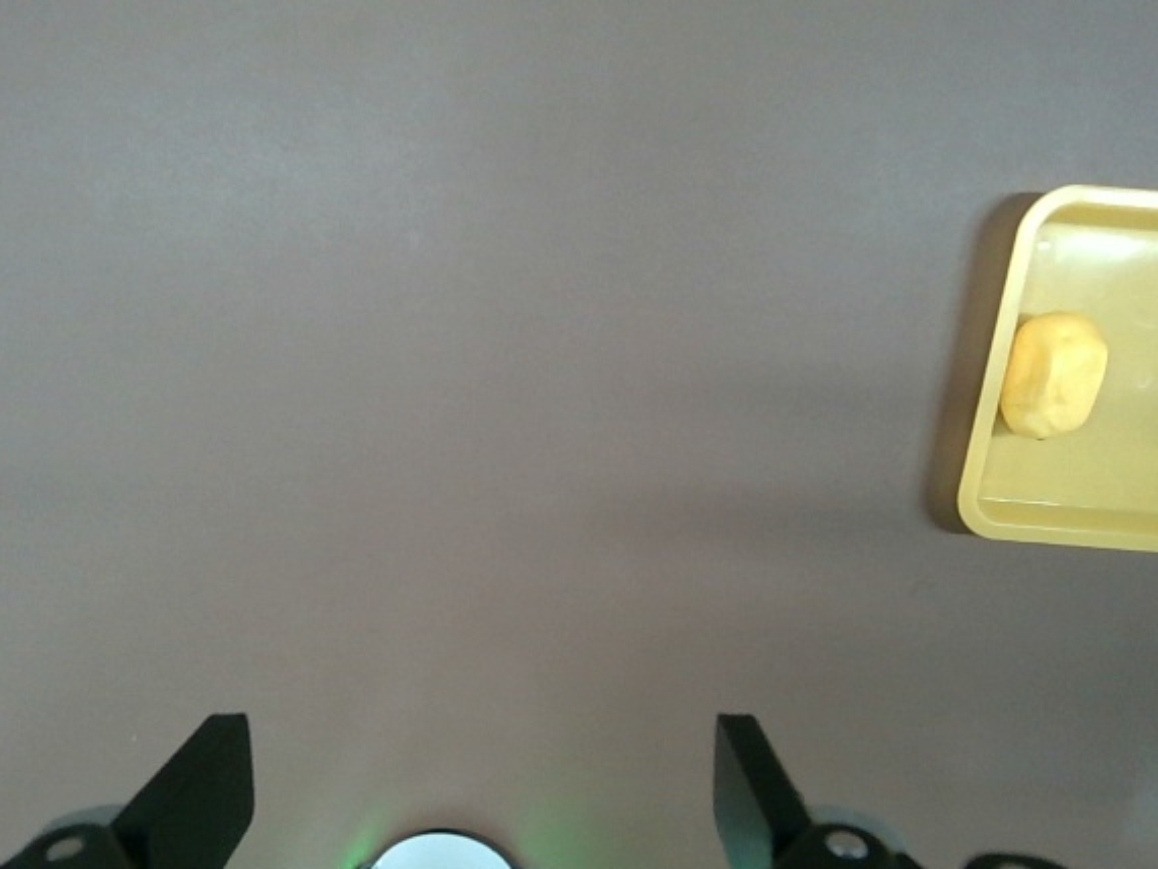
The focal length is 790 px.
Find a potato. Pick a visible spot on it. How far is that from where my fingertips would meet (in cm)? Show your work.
Where the fingertips would meet: at (485, 767), depth ≈ 16.4 cm
Potato: at (1053, 372), depth ≈ 55.3 cm
Ahead = object depth - fingertip depth = 55.3 - 16.4 = 38.9 cm
Right of the fingertips ≈ 37.8 cm
Down from the fingertips ≈ -13.1 cm
Distance = sqrt(ahead^2 + right^2 + down^2) = sqrt(38.9^2 + 37.8^2 + (-13.1)^2) = 55.8 cm
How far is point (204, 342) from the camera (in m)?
0.61
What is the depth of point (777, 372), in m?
0.60
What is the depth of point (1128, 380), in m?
0.60
